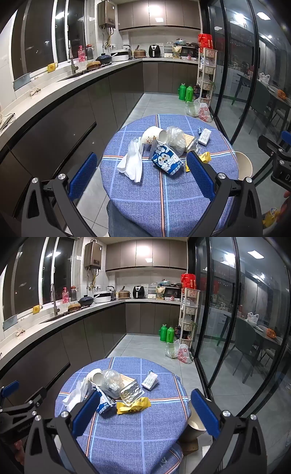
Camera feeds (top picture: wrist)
Q: Estimate the camera's range to the point at column 158, row 95. (Unit: m) Roughly is fine.
A: Approximately 2.41 m
Q: farther from camera: the point at column 193, row 211 than the point at column 103, row 146? (Y/N)
A: N
Q: How far is the point at column 210, row 120 from where the picture was taken (m)? Roughly is fine.
A: Approximately 1.51 m
Q: From this vantage point, how far off is the point at column 145, row 214 (m)? Roughly is fine.
A: Approximately 0.23 m
